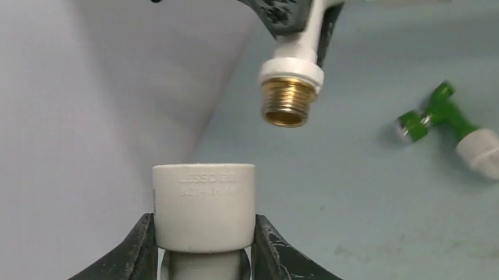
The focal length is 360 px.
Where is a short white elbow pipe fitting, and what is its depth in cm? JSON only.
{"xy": [202, 192], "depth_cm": 11.4}
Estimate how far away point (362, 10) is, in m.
0.590
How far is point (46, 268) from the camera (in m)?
0.697
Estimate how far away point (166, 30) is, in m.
0.742
